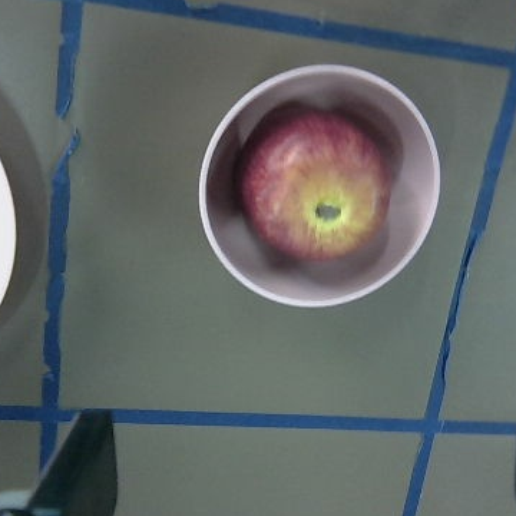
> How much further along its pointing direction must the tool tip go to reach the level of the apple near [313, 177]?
Around 15.9 centimetres forward.
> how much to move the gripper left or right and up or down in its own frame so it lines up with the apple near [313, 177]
Move the gripper 0.7 centimetres right and 4.9 centimetres up.
